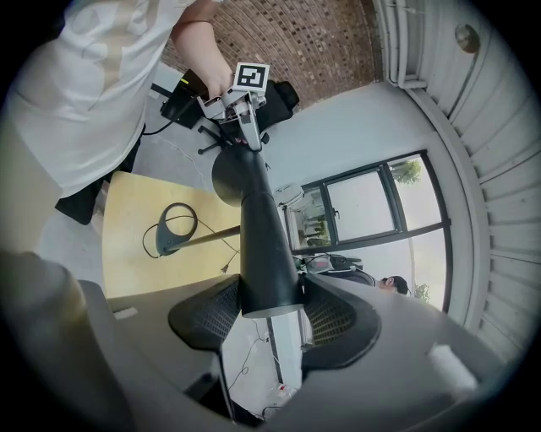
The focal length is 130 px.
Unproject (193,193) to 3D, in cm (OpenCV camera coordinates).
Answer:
(-35.0, -8.6, 51.4)

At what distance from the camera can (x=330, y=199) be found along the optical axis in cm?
162.4

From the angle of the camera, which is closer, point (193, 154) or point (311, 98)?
point (193, 154)

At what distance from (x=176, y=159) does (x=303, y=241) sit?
1928 millimetres

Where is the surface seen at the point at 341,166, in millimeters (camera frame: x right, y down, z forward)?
(852, -575, 1418)

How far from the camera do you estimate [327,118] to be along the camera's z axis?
1.456m

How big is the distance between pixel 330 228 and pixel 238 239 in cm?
130.3

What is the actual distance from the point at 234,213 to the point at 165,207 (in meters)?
0.354

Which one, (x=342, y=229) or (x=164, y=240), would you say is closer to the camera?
(x=164, y=240)

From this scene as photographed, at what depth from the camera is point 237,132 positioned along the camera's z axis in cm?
28.5

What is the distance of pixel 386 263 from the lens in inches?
46.18

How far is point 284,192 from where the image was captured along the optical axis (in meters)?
1.703

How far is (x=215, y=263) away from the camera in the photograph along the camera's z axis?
52.2 centimetres

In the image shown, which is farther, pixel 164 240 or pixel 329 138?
pixel 329 138

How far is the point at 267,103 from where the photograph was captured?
1.240 m

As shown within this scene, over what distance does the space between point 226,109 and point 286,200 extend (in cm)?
149.5

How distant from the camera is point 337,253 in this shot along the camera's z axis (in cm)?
148.7

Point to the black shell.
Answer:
[258,227]
